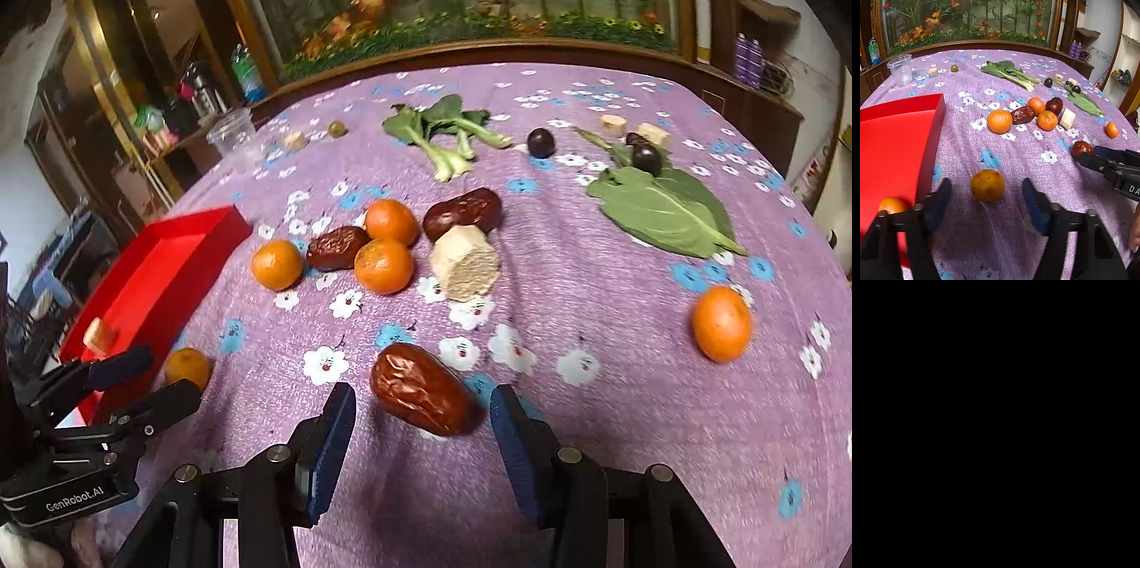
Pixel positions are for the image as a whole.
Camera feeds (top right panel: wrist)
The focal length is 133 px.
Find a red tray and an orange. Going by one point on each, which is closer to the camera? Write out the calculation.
Red tray: pixel (879, 138), depth ≈ 17.5 cm
Orange: pixel (988, 188), depth ≈ 11.3 cm
Depths: 11.3 < 17.5
Closer: orange
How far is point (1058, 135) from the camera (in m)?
0.19
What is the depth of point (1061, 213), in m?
0.07
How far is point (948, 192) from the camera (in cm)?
10.2
